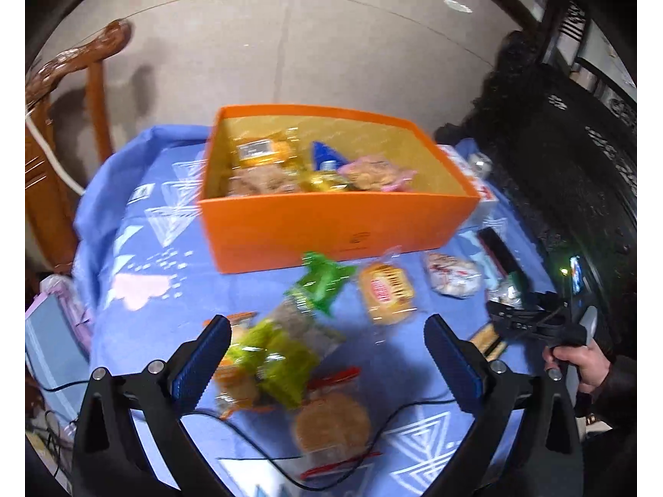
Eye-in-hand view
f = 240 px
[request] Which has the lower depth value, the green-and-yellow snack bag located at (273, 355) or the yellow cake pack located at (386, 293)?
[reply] green-and-yellow snack bag
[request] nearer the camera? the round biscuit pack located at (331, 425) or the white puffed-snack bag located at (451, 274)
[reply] round biscuit pack
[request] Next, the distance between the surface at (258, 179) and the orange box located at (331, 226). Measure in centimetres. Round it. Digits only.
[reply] 12
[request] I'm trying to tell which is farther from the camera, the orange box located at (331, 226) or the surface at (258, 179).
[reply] surface at (258, 179)
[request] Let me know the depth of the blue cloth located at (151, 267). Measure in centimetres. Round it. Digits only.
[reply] 24
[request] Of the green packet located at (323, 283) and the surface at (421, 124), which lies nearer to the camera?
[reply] green packet located at (323, 283)
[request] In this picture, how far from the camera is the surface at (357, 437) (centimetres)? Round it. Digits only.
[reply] 17
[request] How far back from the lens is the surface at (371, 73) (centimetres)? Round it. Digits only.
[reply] 40
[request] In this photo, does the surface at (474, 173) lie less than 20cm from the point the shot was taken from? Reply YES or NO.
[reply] NO
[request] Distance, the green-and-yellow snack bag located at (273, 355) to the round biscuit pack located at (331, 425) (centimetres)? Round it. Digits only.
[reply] 9
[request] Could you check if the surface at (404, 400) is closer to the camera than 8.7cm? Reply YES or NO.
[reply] NO
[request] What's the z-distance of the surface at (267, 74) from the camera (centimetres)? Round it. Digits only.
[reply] 36
